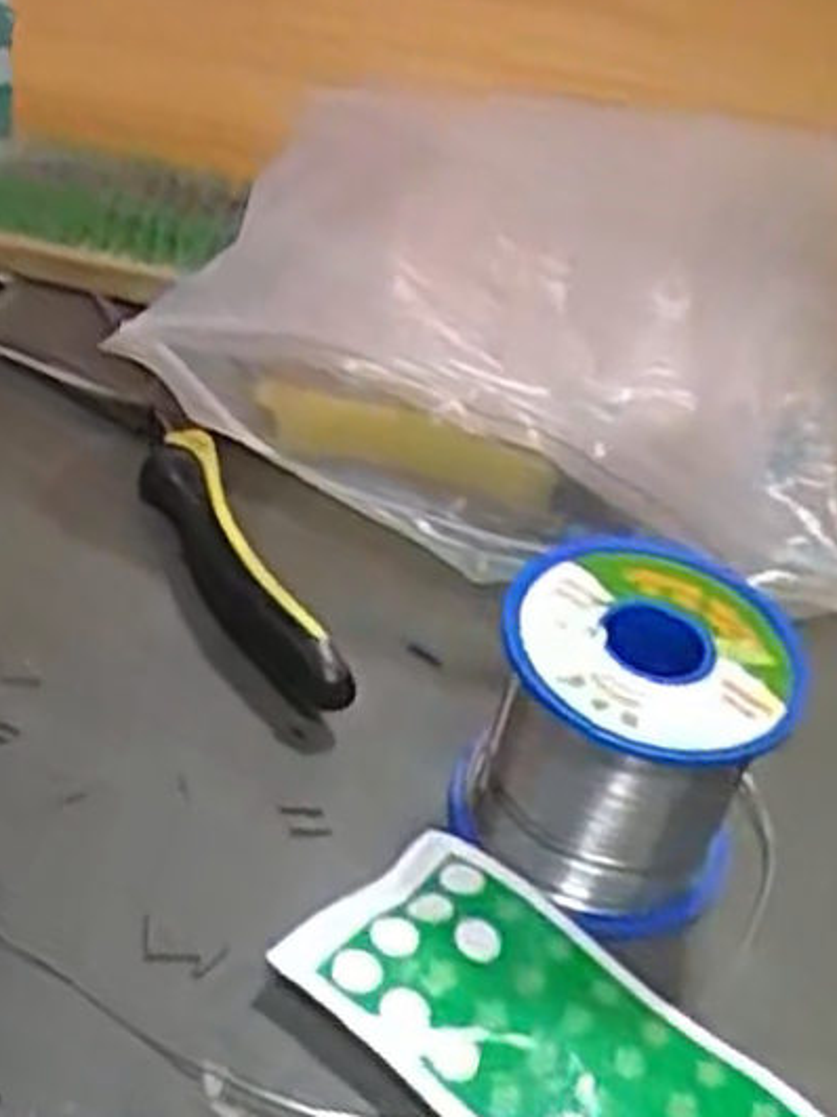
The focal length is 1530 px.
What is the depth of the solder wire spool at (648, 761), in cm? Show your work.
Edges: (710, 559), (548, 897)
Real size ≈ 8.7 cm
Size in pixels = sqrt((710 - 548)^2 + (897 - 559)^2) = 375 px
Depth = focal length * real size / size in pixels = 1530 * 8.7 / 375 = 35.5 cm
